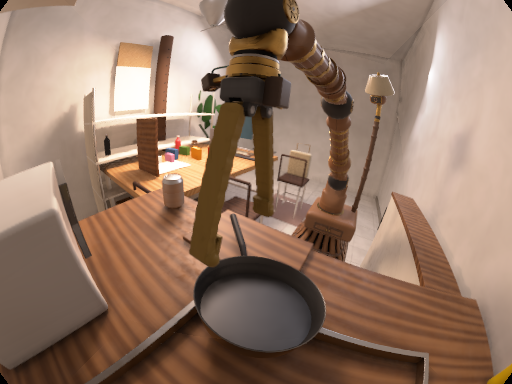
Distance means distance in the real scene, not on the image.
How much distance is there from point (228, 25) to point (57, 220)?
0.374m

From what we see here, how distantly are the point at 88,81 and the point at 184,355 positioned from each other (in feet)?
8.253

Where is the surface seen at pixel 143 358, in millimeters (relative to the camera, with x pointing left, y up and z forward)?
(211, -312, 209)

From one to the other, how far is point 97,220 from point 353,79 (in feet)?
14.028

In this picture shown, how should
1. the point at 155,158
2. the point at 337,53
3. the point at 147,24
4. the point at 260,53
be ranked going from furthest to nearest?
the point at 337,53
the point at 147,24
the point at 155,158
the point at 260,53

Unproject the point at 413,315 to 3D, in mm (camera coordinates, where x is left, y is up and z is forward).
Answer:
(-436, -342, 311)

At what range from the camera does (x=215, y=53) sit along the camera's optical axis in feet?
8.824

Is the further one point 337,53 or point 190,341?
point 337,53

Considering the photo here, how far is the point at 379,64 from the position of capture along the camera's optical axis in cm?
257.9

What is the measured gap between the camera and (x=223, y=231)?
61.1cm

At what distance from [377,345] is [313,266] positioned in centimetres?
30.2

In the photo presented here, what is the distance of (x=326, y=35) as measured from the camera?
7.838 ft

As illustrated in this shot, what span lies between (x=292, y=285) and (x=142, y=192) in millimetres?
1103

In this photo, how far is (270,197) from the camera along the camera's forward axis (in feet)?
1.111

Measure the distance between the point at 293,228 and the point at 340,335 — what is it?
6.707 ft

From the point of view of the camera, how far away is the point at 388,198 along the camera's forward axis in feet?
8.087

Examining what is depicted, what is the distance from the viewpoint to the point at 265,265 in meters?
0.449

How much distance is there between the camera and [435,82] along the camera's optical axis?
1008mm

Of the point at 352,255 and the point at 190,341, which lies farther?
the point at 352,255

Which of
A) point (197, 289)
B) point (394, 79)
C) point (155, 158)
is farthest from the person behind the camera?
point (394, 79)

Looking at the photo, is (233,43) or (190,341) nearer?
(233,43)

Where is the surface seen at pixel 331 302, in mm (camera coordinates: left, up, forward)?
(-190, -278, 393)

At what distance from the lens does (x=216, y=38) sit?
2.543m
